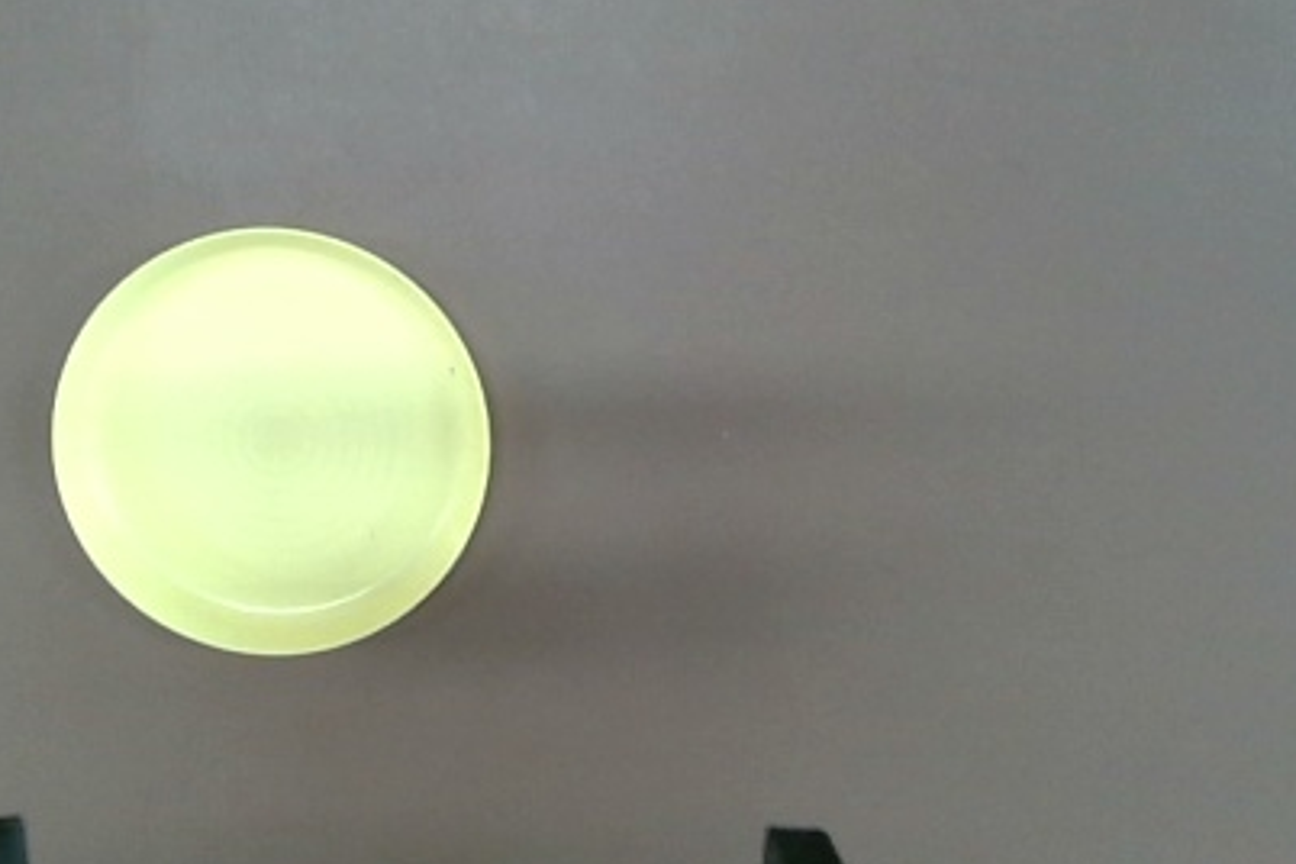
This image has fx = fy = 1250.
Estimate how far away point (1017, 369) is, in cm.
54.6
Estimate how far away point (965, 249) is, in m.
0.537
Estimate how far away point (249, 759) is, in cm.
57.0
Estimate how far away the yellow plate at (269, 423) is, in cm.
53.4
